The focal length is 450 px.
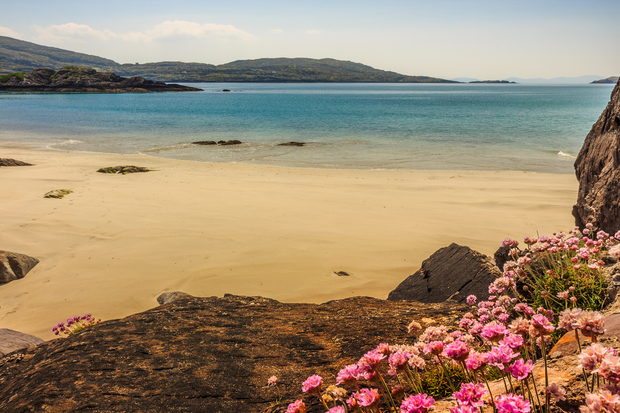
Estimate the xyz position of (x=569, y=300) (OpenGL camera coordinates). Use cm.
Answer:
(259, -94, -449)

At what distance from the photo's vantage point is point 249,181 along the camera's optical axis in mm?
19603

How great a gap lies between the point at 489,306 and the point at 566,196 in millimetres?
13389

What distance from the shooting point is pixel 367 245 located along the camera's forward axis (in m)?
10.6

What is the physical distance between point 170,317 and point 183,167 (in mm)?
19645

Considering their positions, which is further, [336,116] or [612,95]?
[336,116]

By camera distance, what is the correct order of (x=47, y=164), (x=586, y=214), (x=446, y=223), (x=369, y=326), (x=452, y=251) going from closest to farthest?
1. (x=369, y=326)
2. (x=452, y=251)
3. (x=586, y=214)
4. (x=446, y=223)
5. (x=47, y=164)

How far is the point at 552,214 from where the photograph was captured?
43.7 feet

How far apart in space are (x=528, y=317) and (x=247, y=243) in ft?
25.7

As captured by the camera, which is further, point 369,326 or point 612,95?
point 612,95

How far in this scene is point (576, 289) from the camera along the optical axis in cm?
457

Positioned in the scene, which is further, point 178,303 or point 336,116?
point 336,116

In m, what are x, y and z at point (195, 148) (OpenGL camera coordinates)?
(-8.71, 4.35, -34.41)

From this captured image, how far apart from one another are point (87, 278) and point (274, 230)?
4.64 m

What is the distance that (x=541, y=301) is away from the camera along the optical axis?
485 cm

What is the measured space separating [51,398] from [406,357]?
311cm

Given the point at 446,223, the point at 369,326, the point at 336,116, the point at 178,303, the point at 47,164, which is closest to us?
the point at 369,326

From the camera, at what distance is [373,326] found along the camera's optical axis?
4768mm

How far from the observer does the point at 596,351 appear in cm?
171

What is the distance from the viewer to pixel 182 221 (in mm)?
12491

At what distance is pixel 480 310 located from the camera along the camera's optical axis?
4234 mm

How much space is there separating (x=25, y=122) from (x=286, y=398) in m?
57.1

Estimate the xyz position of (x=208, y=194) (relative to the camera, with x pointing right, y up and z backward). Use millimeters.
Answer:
(-3701, 419, -16237)
